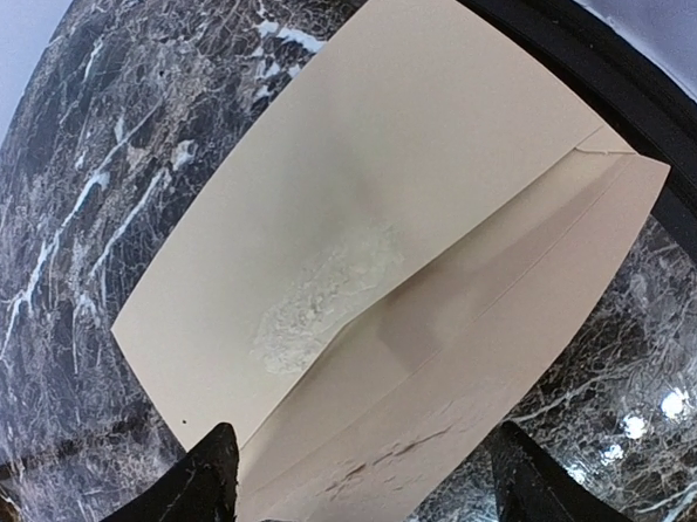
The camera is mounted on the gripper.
From the fingertips, the distance to the plain kraft-brown paper envelope @ (412,129) comes to 10cm.
